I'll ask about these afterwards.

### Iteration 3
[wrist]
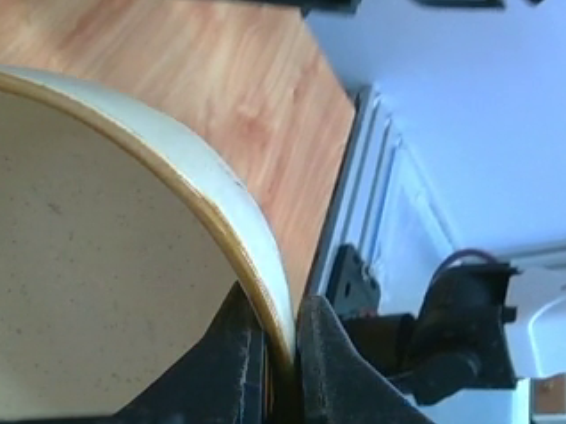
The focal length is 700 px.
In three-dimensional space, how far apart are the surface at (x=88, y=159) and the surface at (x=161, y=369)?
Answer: Somewhere around 5.0 centimetres.
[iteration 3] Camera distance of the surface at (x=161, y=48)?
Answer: I'd say 44.5 centimetres.
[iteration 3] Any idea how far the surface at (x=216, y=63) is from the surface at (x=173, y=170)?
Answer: The distance is about 40.5 centimetres.

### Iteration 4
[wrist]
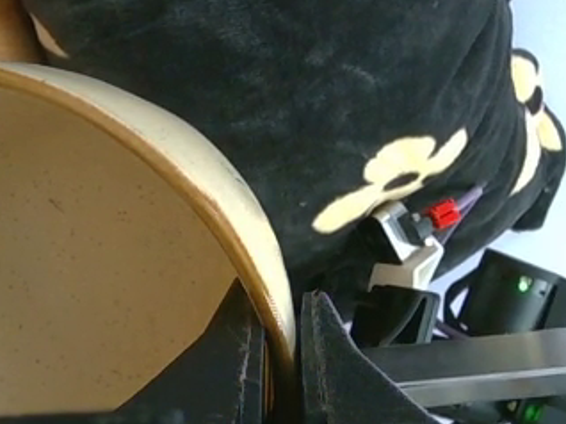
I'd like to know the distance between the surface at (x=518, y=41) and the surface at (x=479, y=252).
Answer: Roughly 21.3 centimetres in a straight line.
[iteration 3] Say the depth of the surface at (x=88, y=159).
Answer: 14.1 centimetres from the camera.

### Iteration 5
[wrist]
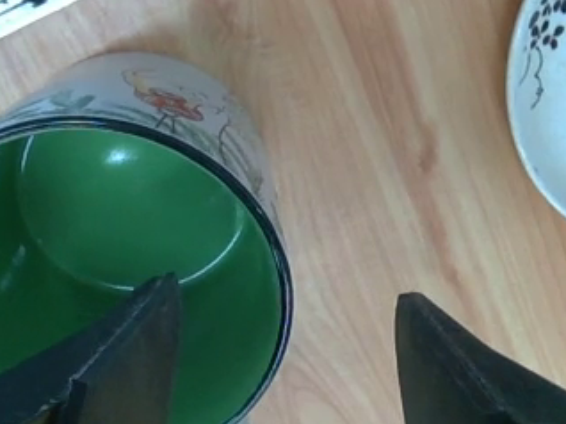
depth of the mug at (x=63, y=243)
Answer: The camera is 27.7 centimetres from the mug at (x=63, y=243).
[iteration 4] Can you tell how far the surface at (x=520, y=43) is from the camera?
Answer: Depth: 67.9 centimetres.
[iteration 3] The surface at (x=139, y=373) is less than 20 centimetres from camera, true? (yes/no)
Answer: yes

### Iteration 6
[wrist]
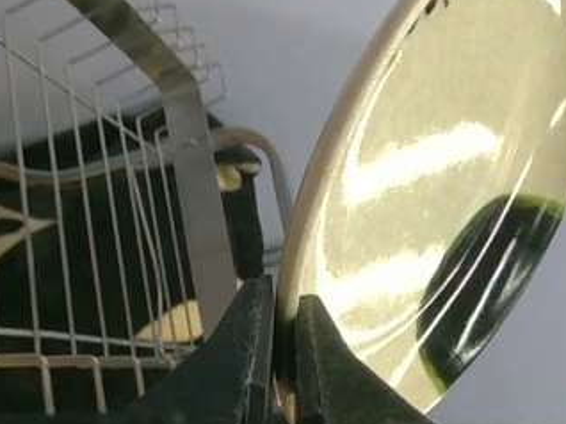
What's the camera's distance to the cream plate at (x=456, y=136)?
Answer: It's about 19.3 centimetres away.
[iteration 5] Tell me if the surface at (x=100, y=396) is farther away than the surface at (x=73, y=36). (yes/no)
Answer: no
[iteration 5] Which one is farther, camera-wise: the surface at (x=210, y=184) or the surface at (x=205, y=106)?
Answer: The surface at (x=210, y=184) is more distant.
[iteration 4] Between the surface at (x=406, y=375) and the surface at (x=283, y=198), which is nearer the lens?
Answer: Closer: the surface at (x=406, y=375)
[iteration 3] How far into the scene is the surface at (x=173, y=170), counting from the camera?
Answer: I'd estimate 10.5 centimetres.
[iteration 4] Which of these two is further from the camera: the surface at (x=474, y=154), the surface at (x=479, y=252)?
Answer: The surface at (x=479, y=252), I'd say.
